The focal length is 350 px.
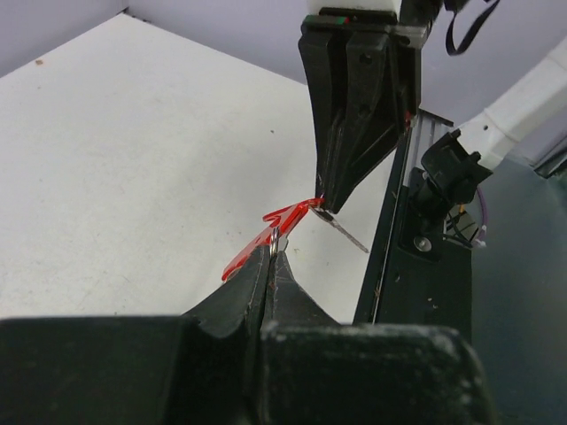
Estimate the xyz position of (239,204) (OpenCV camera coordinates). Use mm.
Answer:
(-65, -18, 540)

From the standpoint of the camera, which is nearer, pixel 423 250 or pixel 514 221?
pixel 423 250

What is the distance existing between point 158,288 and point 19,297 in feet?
0.500

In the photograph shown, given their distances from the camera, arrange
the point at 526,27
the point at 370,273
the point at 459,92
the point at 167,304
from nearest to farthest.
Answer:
the point at 167,304 → the point at 370,273 → the point at 526,27 → the point at 459,92

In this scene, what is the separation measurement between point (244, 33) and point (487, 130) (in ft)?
1.903

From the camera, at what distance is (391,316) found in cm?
47.8

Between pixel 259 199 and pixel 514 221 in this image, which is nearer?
pixel 259 199

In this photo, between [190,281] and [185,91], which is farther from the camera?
[185,91]

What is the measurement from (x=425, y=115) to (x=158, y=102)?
1.904 feet

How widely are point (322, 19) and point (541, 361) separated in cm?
54.0

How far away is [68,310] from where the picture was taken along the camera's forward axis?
0.399 metres

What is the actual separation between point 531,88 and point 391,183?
10.27 inches

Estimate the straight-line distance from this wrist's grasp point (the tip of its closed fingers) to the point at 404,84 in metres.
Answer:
0.155

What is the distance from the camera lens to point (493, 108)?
45.1 cm

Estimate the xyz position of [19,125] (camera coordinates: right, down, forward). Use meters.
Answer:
(-0.416, -0.145, 0.546)

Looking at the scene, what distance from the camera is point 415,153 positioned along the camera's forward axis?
0.711 metres

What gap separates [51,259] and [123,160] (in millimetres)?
187

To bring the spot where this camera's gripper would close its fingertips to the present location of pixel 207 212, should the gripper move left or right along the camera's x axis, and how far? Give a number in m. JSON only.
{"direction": "left", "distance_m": 0.105}

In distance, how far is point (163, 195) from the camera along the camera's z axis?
521mm

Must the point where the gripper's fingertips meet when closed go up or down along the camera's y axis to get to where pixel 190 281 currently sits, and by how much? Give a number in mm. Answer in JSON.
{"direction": "down", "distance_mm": 66}

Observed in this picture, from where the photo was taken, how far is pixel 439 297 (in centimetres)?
51.1

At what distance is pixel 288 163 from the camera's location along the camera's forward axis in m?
0.616

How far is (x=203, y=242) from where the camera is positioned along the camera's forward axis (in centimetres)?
48.8

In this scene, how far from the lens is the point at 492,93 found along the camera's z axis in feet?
2.341

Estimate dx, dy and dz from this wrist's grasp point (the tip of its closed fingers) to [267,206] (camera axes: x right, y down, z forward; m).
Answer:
(-0.018, -0.032, 0.399)

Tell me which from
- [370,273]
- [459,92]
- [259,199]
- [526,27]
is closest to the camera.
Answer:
[370,273]

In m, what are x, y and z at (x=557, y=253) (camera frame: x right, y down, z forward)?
(0.493, 0.066, 0.615)
